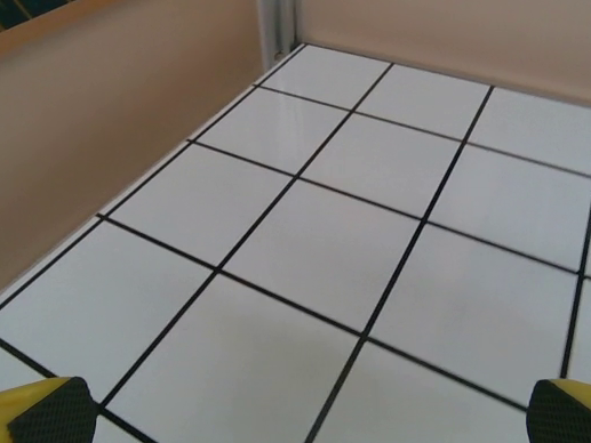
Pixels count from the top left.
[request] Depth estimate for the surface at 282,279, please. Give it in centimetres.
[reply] 27.8 centimetres
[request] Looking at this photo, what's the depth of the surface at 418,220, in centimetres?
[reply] 30.7 centimetres
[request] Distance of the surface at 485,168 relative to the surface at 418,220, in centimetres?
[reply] 8.0 centimetres
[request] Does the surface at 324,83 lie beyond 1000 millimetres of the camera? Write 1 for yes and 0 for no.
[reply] 0
